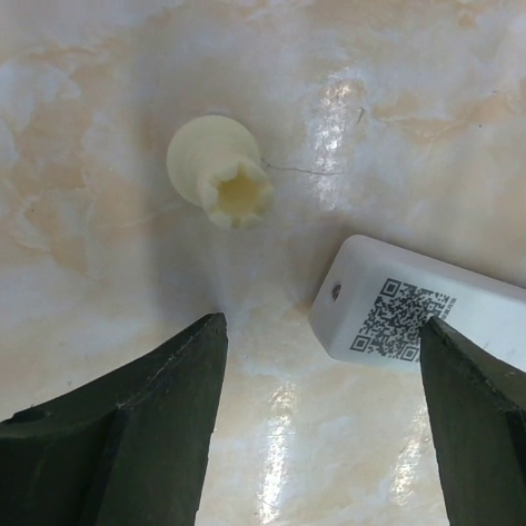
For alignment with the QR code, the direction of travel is right.
